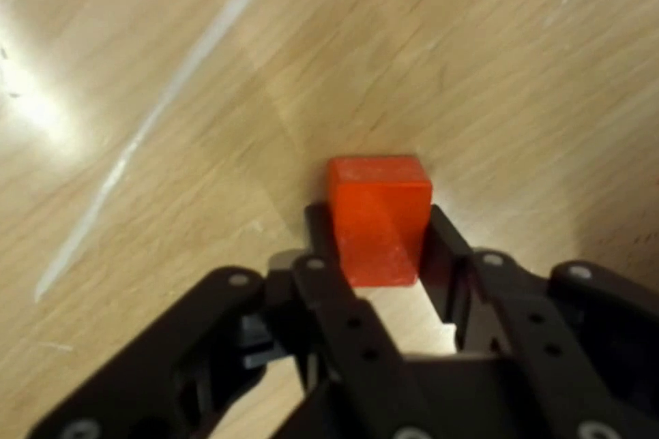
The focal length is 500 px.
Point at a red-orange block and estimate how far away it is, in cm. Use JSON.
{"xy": [379, 228], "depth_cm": 14.6}
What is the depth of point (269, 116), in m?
0.150
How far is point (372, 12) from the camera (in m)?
0.137
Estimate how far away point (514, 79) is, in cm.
14.8
